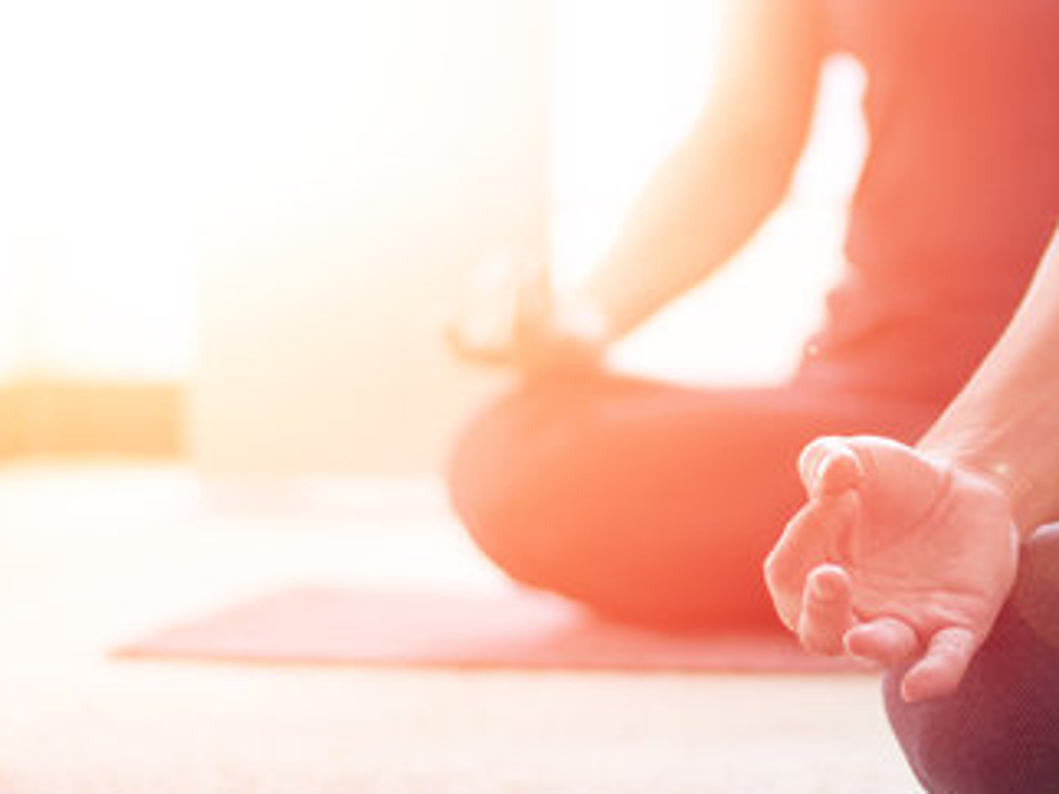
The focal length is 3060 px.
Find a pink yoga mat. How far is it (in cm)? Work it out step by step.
Location: (457, 638)
Endpoints: (116, 651), (857, 664)
Apparent size = √((857 - 116)² + (664 - 651)²) = 741 px
Real size ≈ 71.9 cm
Distance from the camera = focal length · real size / apparent size = 3060 · 71.9 / 741 = 296.9 cm
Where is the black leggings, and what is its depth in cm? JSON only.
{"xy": [739, 483], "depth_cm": 288.9}
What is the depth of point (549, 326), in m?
2.95
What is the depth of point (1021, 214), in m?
2.80
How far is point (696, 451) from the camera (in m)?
2.88
